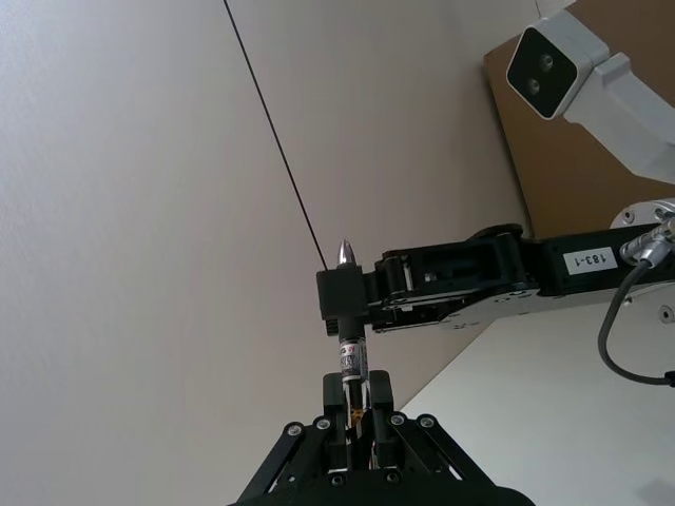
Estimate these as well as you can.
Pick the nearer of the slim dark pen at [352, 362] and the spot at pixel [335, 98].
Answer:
slim dark pen at [352, 362]
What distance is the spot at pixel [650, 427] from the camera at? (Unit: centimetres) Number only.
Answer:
45
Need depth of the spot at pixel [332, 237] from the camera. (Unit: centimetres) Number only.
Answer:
58
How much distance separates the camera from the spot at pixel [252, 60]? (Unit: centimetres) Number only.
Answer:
54
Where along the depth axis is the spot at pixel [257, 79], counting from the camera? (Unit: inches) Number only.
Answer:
21
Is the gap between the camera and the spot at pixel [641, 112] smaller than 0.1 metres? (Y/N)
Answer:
N
